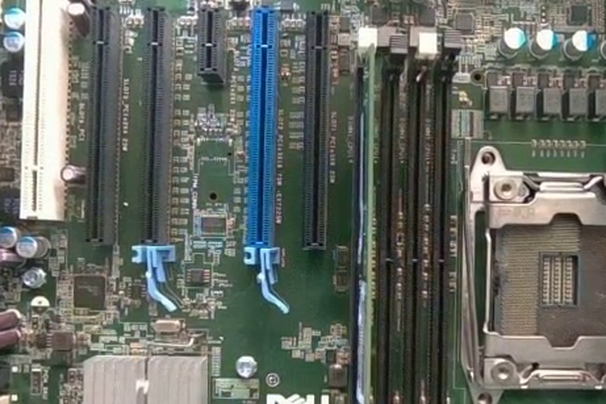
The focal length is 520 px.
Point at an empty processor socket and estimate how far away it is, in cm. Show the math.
Position in the image: (559, 267)
Edges: (556, 388), (559, 172)
Size in pixels = sqrt((559 - 556)^2 + (388 - 172)^2) = 216 px
Actual size: about 8.4 cm
Depth = focal length * actual size / size in pixels = 520 * 8.4 / 216 = 20.2 cm
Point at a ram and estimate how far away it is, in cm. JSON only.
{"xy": [368, 236], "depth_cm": 19.1}
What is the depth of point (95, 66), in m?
0.193
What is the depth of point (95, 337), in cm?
20.1
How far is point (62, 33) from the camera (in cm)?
19.6
